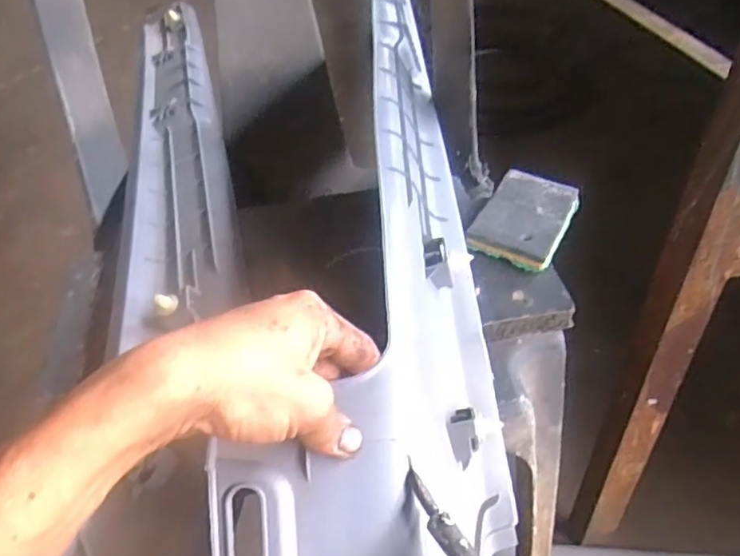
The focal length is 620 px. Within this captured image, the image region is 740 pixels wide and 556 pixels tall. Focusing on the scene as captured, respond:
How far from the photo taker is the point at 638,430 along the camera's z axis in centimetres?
62.4

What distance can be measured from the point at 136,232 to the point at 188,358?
0.314m

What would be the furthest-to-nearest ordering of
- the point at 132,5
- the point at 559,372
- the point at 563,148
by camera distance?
1. the point at 132,5
2. the point at 563,148
3. the point at 559,372

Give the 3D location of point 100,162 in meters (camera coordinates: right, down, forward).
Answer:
(-0.246, -0.105, 0.567)

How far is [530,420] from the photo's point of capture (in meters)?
0.434

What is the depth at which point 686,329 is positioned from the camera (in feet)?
1.785

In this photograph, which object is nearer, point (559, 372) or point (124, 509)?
point (124, 509)

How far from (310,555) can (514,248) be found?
0.282 meters

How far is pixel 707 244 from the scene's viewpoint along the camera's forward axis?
491mm

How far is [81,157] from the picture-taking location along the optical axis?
1.809 ft

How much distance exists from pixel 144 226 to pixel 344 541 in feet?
1.105

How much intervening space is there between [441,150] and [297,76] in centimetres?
17.4

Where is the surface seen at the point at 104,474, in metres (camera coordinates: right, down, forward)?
(-0.101, 0.074, 0.236)

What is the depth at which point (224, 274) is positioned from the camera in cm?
49.0

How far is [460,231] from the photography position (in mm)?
499

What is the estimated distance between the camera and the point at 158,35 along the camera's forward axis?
86.9 centimetres

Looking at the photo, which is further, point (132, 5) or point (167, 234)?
point (132, 5)

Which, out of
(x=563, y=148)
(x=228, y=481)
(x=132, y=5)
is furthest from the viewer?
(x=132, y=5)

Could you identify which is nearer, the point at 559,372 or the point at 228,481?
the point at 228,481

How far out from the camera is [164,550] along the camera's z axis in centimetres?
35.8

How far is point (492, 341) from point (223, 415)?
24.9 centimetres

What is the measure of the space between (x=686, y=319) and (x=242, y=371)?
1.404 ft

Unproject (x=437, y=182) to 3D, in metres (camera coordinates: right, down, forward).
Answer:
(0.057, -0.081, 0.530)
